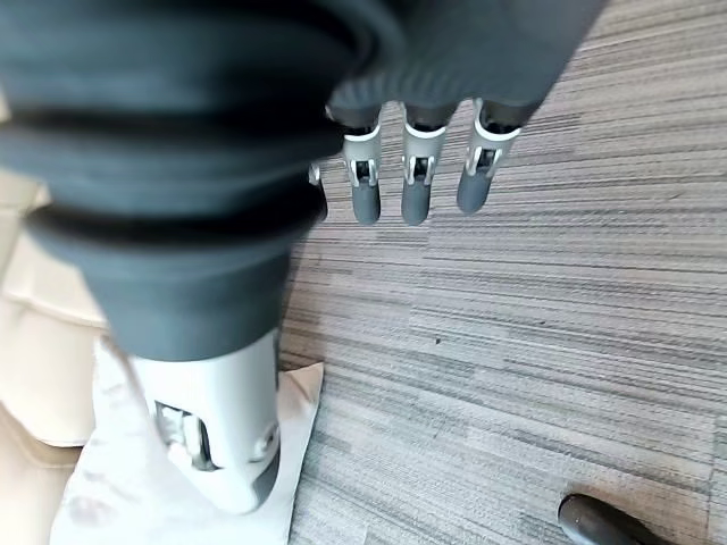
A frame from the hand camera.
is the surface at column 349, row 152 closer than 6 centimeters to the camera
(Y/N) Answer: N
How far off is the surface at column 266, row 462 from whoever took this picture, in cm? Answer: 9.7 centimeters
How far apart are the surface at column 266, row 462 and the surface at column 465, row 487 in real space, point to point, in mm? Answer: 623 millimeters
